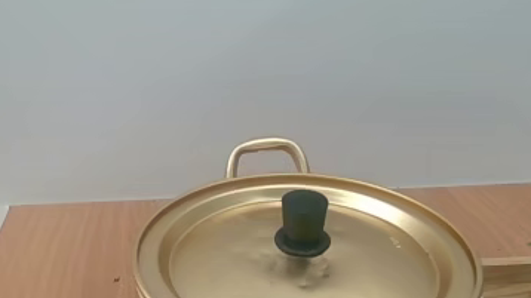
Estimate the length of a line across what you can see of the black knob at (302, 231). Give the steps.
True span: about 3.3 cm
Edges: (302, 190), (302, 257)
Apparent span = 257 - 190 = 67 px
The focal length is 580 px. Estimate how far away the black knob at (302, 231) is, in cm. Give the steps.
Distance = focal length * true span / apparent span = 580 * 3.3 / 67 = 28.6 cm
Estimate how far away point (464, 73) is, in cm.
46.0
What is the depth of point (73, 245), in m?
0.44
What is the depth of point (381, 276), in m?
0.27
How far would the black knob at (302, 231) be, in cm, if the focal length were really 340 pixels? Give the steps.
Distance = focal length * true span / apparent span = 340 * 3.3 / 67 = 16.7 cm
